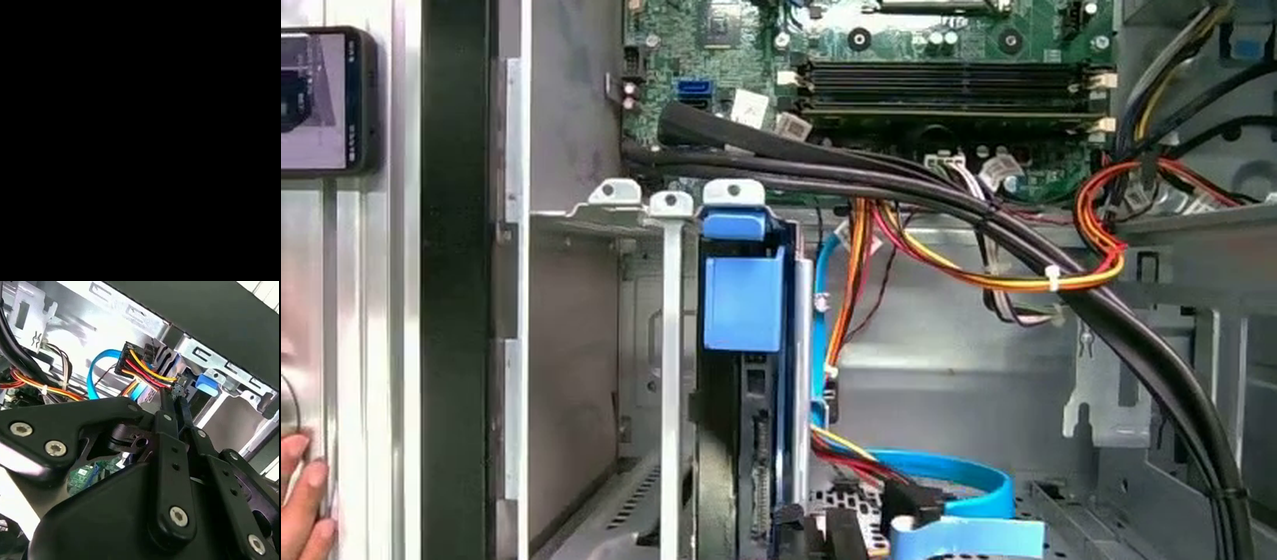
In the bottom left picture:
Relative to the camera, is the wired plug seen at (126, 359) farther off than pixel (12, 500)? yes
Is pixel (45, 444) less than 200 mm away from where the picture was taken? yes
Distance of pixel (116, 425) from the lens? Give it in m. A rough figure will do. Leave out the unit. 0.10
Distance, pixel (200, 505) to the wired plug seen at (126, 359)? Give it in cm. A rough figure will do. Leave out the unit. 13
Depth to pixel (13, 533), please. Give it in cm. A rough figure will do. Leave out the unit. 35
